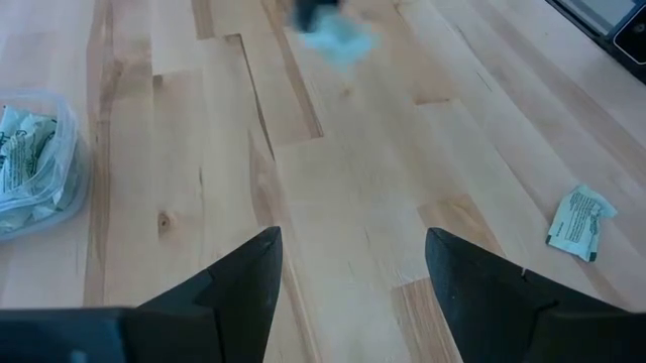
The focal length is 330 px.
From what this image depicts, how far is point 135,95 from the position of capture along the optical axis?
28.2cm

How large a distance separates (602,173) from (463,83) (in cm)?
13.4

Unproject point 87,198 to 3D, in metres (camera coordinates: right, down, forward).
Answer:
(-0.168, 0.009, 0.227)

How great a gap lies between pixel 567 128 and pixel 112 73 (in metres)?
0.408

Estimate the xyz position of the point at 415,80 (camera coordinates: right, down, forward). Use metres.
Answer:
(0.084, -0.098, 0.305)

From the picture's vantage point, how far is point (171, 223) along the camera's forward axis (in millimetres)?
220

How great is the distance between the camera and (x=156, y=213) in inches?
8.81

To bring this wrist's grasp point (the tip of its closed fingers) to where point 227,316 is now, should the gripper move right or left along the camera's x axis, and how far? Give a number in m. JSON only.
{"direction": "left", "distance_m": 0.028}

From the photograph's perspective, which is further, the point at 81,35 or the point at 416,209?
the point at 81,35

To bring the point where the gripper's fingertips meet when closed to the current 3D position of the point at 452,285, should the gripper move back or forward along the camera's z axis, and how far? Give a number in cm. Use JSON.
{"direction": "back", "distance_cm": 2.2}

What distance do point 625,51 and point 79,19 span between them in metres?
0.555

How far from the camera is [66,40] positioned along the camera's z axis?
31.7cm

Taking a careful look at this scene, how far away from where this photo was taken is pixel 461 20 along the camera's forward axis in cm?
35.9

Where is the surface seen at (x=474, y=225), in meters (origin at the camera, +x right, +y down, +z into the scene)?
(0.104, 0.028, 0.228)

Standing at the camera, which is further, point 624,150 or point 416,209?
point 624,150

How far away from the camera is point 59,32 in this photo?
323 millimetres

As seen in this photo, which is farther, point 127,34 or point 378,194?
point 127,34

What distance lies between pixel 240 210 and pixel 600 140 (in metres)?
0.300

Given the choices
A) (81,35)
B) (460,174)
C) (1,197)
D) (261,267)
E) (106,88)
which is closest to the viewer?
(261,267)

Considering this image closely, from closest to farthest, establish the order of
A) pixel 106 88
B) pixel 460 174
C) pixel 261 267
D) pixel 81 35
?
pixel 261 267
pixel 460 174
pixel 106 88
pixel 81 35

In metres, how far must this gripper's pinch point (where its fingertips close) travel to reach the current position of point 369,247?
0.111

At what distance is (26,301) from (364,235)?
0.207 metres

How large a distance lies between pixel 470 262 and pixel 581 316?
2.8 centimetres

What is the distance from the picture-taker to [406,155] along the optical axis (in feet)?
0.845

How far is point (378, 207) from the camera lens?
0.232 meters

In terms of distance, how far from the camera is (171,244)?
0.212m

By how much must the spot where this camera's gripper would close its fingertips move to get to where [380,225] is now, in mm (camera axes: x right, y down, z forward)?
(27, 9, 116)
